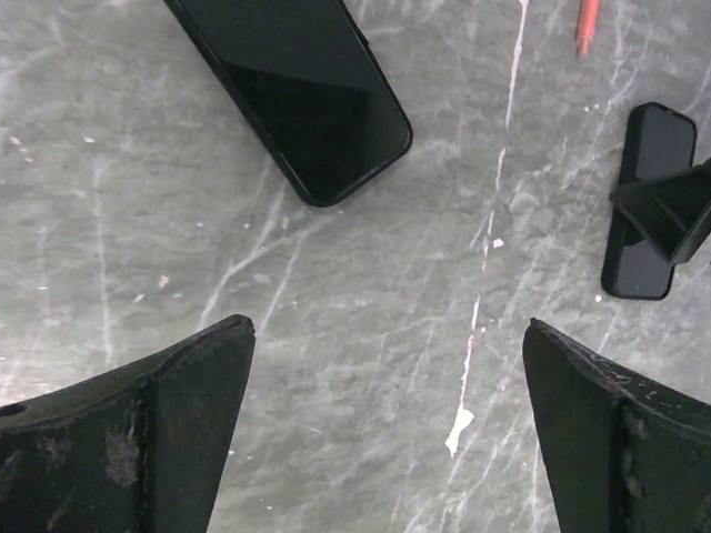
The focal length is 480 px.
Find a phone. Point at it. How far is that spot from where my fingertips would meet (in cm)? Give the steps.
Where the fingertips would meet: at (386, 326), depth ≈ 14.9 cm
Phone: at (284, 50), depth ≈ 23.7 cm
Ahead = object depth − fingertip depth = 23.7 − 14.9 = 8.8 cm
Right of the fingertips ≈ -5.4 cm
Down from the fingertips ≈ -12.6 cm
Total distance = √(ahead² + right² + down²) = √(8.8² + (-5.4)² + (-12.6)²) = 16.3 cm
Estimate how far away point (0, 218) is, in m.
0.204
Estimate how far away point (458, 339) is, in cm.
32.4
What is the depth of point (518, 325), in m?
0.347
